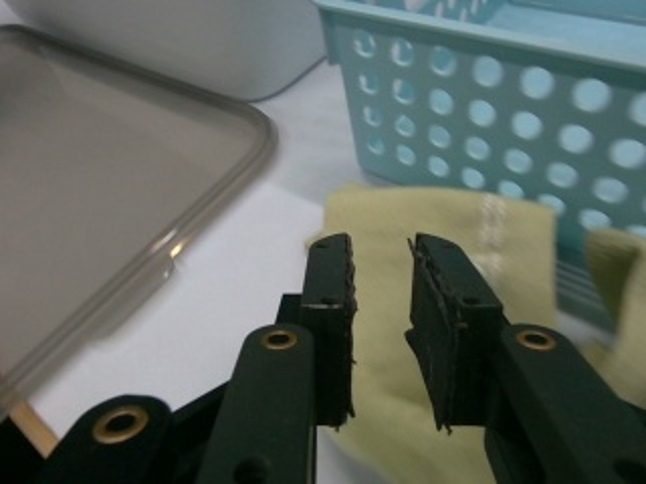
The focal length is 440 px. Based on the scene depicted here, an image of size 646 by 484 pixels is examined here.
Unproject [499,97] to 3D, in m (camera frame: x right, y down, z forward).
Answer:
(0.055, -0.045, 0.134)

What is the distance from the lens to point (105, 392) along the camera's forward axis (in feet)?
0.52

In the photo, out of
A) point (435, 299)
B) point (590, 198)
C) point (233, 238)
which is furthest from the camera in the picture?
point (233, 238)

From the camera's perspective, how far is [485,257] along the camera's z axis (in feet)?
0.46

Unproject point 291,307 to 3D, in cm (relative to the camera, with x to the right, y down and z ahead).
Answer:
(-0.6, 1.3, 8.5)

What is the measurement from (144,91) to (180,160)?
8.1 cm

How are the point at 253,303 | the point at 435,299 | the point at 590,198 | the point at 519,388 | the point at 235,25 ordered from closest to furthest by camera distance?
1. the point at 519,388
2. the point at 435,299
3. the point at 590,198
4. the point at 253,303
5. the point at 235,25

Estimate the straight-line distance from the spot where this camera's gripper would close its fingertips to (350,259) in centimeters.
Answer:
2.0

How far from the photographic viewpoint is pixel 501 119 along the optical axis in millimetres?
140

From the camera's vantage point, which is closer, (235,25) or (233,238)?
(233,238)

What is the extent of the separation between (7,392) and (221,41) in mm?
182

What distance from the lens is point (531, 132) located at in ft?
0.45

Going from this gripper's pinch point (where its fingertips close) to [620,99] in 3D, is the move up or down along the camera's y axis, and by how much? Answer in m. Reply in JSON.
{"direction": "up", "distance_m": 0.044}

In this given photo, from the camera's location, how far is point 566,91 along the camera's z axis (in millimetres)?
120

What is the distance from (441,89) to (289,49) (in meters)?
0.13

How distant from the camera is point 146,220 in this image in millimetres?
211

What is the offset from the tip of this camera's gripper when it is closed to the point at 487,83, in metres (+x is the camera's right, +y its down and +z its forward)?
(0.037, -0.056, 0.021)

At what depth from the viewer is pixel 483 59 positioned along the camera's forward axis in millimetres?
128

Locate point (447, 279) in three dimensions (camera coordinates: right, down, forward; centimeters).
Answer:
(2.3, 0.7, 8.1)

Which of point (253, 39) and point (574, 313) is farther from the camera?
point (253, 39)

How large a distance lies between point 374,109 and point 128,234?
12.5cm

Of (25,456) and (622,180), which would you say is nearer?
(622,180)

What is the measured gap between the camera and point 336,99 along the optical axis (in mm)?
250

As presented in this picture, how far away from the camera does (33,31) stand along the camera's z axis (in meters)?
0.36

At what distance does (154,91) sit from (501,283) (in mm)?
244

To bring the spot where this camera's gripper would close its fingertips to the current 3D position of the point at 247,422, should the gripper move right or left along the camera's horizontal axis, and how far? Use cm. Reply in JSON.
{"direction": "left", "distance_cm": 2.3}

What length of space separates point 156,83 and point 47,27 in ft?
0.44
